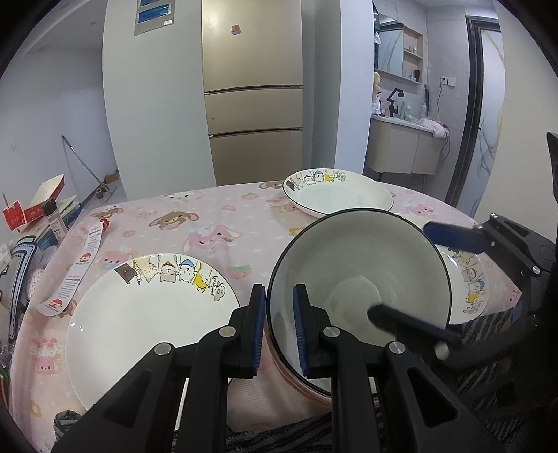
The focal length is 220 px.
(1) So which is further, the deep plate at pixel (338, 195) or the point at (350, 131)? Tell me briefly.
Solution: the point at (350, 131)
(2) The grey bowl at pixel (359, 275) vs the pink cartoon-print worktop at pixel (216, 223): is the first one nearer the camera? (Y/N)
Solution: Y
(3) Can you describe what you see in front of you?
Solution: I see a black gripper at a dark-rimmed white dish on a table with a pink cartoon-print cover, with other white dishes around it and pale cabinet-like panels and a counter in the background.
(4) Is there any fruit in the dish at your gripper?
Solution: No, that dish has no fruit in it.
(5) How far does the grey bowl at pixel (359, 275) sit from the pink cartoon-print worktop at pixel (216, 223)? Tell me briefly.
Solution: 10 in or so.
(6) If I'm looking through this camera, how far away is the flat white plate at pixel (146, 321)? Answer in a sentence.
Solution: The camera is 7 in from the flat white plate at pixel (146, 321).
